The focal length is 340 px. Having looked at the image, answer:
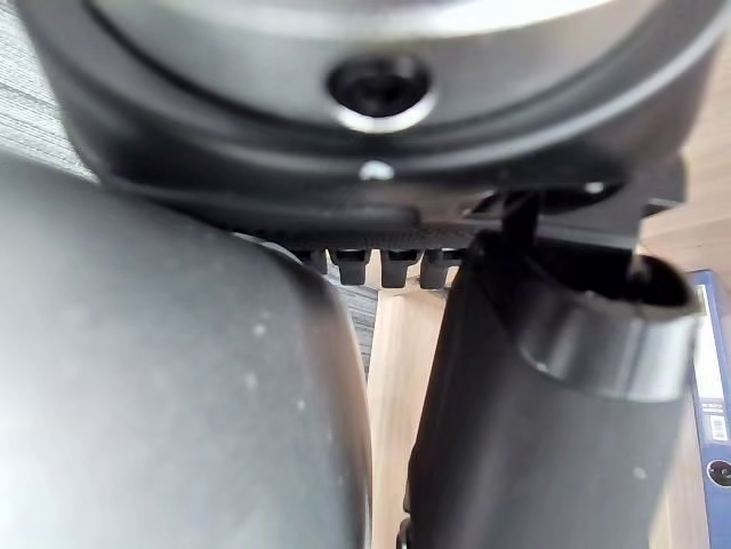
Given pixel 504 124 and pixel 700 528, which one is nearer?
pixel 504 124

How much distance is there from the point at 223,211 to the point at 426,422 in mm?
55

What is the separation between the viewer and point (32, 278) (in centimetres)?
3.8

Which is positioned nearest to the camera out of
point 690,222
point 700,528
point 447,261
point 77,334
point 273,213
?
point 77,334

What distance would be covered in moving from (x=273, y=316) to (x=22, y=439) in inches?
1.25

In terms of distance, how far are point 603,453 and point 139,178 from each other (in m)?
0.082

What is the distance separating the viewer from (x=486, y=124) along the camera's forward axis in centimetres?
4.7

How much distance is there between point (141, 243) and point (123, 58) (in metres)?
0.023

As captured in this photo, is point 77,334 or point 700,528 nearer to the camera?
point 77,334

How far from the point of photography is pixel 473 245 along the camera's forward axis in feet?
0.207

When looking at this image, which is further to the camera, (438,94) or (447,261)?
(447,261)

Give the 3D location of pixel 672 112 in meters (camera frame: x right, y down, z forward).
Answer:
(0.038, -0.024, 0.045)

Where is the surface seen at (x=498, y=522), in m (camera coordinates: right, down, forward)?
(0.018, 0.035, 0.054)

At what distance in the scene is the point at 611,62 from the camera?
3.9 cm

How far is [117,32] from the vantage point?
4.1 centimetres

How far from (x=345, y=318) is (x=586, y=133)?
5.5 centimetres

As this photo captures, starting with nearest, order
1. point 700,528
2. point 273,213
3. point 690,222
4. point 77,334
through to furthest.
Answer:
point 77,334, point 273,213, point 690,222, point 700,528

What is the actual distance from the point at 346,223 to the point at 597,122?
43 millimetres

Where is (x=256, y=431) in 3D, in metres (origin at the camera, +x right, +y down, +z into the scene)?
(-0.018, 0.019, 0.049)

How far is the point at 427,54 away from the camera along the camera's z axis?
4.1 centimetres

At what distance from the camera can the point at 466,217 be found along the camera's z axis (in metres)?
0.065

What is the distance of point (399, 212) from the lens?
6.3 centimetres

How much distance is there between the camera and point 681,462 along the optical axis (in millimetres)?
354
